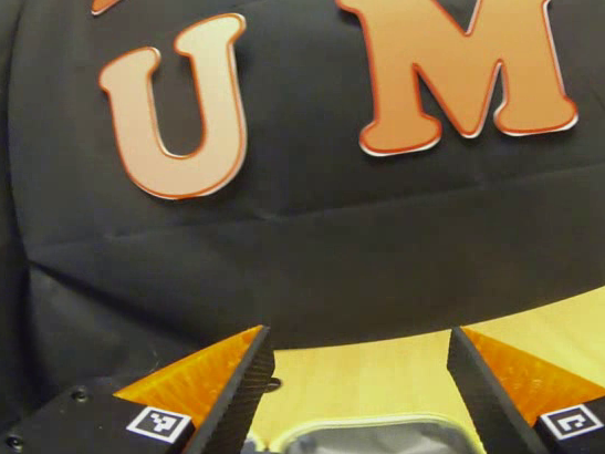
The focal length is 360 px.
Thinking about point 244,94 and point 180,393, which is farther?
point 244,94

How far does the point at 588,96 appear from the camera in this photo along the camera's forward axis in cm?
44.0

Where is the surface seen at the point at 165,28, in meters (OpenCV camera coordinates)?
(-0.281, -0.411, 0.540)

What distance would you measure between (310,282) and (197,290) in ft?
0.762

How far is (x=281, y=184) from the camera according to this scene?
0.574m

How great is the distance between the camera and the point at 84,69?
0.604 m

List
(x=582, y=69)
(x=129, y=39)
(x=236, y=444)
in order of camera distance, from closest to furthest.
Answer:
(x=236, y=444)
(x=582, y=69)
(x=129, y=39)

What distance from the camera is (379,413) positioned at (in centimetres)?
48.2

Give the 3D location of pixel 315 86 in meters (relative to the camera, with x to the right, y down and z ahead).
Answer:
(0.015, -0.246, 0.511)

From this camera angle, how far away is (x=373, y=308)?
0.624 metres

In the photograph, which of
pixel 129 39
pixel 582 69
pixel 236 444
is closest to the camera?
pixel 236 444

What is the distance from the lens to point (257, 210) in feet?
1.962

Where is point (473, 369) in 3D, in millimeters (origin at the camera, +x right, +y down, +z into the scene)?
(59, 61, 109)

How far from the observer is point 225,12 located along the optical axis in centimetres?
50.5

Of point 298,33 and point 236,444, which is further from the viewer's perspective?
point 298,33

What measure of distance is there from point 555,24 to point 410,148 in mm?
390

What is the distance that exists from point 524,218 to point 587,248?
0.599 ft

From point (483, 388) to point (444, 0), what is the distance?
0.600 metres

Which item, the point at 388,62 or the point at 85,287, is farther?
the point at 85,287

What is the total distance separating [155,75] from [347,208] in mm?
453

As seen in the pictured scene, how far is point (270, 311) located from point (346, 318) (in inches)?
5.71

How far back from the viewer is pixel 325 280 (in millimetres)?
617

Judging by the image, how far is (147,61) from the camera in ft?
1.832
